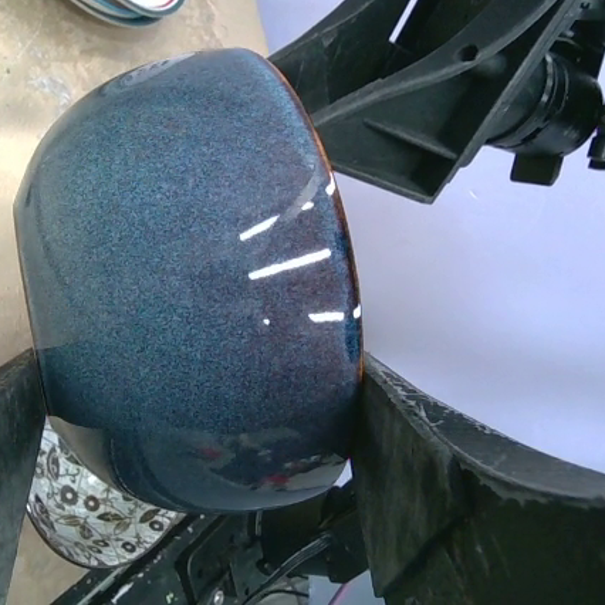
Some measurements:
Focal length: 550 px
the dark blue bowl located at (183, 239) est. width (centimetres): 7
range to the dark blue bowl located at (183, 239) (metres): 0.11
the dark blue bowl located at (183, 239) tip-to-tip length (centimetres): 11
